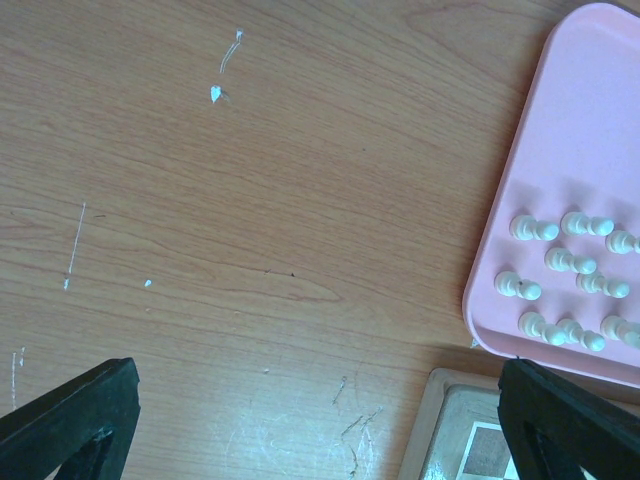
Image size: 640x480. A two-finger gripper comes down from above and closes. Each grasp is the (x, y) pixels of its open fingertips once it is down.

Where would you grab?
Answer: [[522, 345], [544, 302]]

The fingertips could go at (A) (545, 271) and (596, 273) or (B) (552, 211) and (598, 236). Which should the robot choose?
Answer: B

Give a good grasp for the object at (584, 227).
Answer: [[561, 237], [590, 210]]

